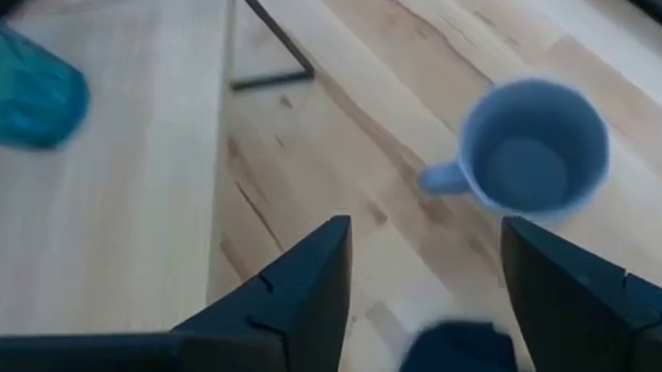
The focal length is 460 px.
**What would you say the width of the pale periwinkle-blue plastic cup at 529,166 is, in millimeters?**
about 89 mm

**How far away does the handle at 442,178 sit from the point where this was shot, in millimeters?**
about 294 mm

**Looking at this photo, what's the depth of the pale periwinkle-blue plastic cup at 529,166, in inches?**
about 14.0 in

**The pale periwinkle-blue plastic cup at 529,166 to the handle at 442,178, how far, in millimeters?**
about 98 mm

